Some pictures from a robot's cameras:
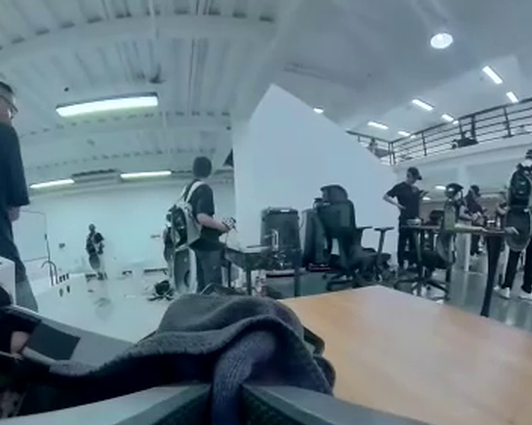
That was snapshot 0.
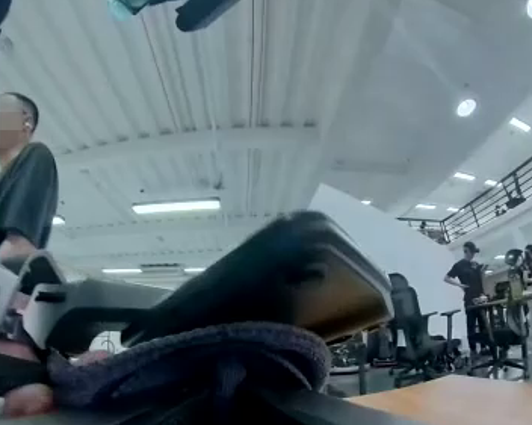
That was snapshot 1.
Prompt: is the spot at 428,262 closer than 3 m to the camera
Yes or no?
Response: no

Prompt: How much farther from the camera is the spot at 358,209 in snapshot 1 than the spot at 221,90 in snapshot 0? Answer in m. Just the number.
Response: 1.55

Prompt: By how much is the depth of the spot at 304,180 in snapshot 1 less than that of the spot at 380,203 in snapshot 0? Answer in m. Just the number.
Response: 2.09

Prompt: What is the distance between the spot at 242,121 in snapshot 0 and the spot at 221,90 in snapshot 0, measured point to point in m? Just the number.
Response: 0.66

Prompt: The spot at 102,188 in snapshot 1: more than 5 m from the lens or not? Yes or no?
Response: no

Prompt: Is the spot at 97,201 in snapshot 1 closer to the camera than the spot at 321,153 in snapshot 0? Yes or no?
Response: yes

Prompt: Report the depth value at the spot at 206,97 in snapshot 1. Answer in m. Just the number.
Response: 2.01

